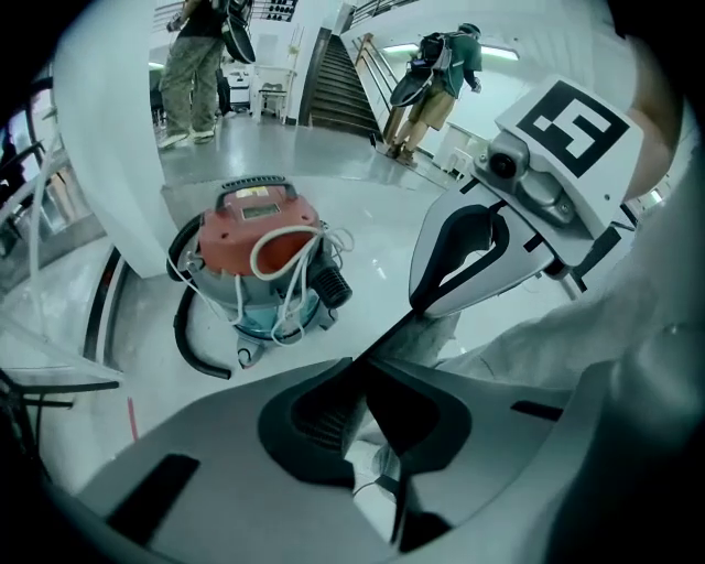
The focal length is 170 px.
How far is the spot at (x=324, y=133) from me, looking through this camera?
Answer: It's 59.3 in away.
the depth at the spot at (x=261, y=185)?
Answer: The depth is 9.5 in.
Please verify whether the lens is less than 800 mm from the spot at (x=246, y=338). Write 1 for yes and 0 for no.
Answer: 1
